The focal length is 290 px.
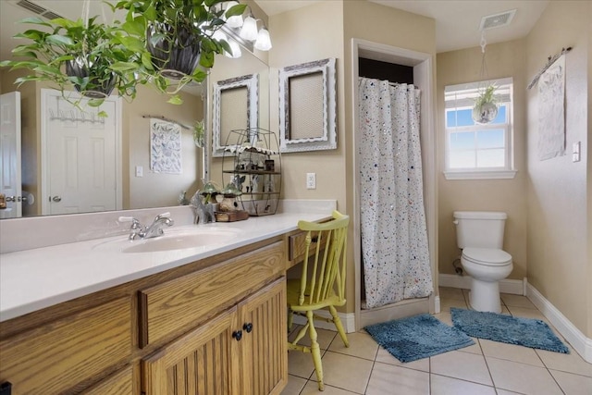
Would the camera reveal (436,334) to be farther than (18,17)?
Yes

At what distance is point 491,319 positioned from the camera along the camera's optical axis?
2201 mm

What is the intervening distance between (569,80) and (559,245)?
111cm

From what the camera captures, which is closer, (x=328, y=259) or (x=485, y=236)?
(x=328, y=259)

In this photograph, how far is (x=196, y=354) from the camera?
0.83 m

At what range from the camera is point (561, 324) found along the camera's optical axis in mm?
1983

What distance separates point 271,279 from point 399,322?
137 cm

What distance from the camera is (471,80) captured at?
2.84 meters

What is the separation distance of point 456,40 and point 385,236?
1.98 meters

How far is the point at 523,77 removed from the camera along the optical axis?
2.70 m

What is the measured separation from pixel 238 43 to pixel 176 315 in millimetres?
1865

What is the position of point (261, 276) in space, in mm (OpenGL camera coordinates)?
(-136, -309, -1151)

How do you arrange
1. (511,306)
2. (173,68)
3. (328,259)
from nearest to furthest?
(173,68) < (328,259) < (511,306)

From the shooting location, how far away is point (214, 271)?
0.88m

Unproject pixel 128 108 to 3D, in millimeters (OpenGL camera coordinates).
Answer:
(-705, 373, -1230)

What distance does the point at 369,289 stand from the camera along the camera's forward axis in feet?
6.99

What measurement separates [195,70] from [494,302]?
2674 mm

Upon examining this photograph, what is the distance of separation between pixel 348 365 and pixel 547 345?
4.19 feet

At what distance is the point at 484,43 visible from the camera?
2713 millimetres

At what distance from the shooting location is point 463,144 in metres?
2.89

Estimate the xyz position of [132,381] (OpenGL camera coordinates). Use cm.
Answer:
(-36, -40, -64)

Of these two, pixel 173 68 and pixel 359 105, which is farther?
pixel 359 105

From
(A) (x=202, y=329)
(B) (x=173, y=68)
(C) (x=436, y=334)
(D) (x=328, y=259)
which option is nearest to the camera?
(A) (x=202, y=329)
